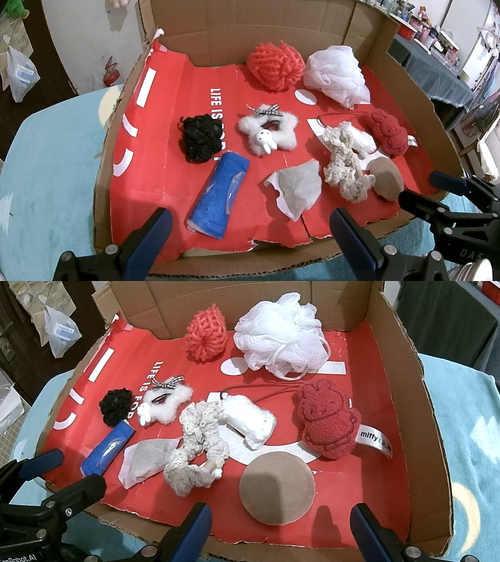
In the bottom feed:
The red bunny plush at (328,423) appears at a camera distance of 15.4 cm.
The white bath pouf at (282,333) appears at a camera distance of 17.7 cm.
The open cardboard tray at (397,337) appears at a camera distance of 14.4 cm.
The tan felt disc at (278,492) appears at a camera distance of 15.3 cm.
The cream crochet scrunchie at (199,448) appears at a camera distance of 16.9 cm.
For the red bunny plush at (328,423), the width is 4.5 cm.
